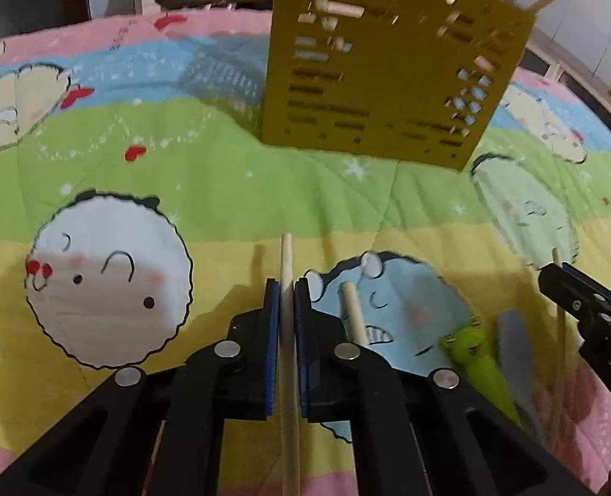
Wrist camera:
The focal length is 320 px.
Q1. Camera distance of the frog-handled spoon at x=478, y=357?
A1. It's 129 mm away.

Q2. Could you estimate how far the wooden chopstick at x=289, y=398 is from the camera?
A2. 105 mm.

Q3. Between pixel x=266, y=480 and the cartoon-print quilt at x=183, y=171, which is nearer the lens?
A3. I'd say pixel x=266, y=480.

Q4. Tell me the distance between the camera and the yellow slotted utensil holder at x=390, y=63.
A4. It's roughly 147 mm from the lens.

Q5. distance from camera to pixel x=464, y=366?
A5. I'd say 132 mm.

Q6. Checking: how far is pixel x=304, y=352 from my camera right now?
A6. It's roughly 82 mm from the lens.

